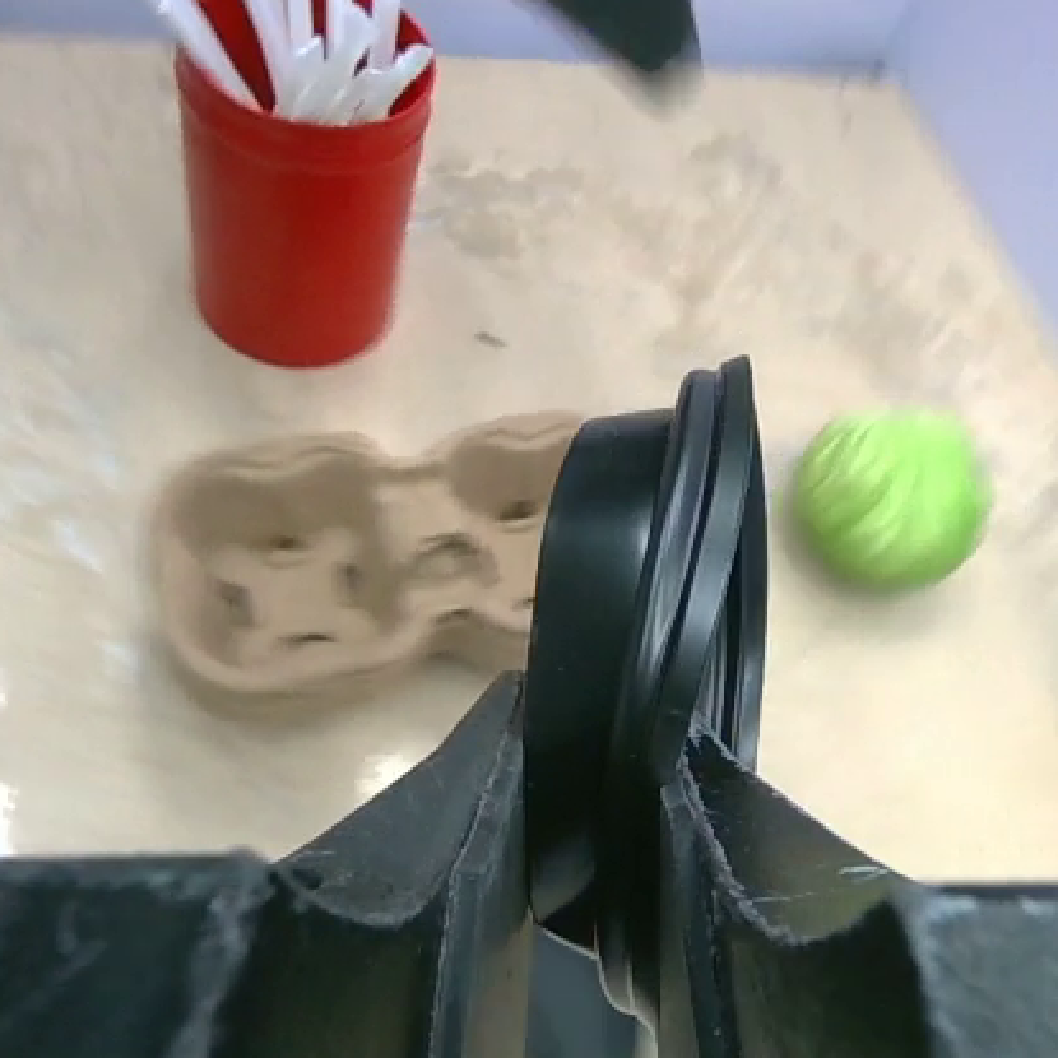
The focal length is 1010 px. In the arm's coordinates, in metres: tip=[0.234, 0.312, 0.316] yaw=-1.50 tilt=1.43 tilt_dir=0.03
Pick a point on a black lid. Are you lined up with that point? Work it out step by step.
Black lid: pixel (651, 559)
Spot straight below the gripper: (589, 694)
Offset right in the image ~ -0.004 m
Offset up in the image ~ -0.003 m
Image right, in the arm's axes = (cos(yaw), sin(yaw)) = (cos(-1.50), sin(-1.50)) = (0.071, -0.997)
Image up, in the arm's axes = (-sin(yaw), cos(yaw)) = (0.997, 0.071)
Move = offset right * image right + offset up * image up = -0.004 * (0.071, -0.997) + (-0.003) * (0.997, 0.071) = (-0.003, 0.004) m
New position = tip + move = (0.234, 0.312) + (-0.003, 0.004) = (0.231, 0.316) m
Distance to move = sqrt((-0.003)**2 + 0.004**2) = 0.005 m
Lined up (within 0.02 m)? 0.005 < 0.02, so yes
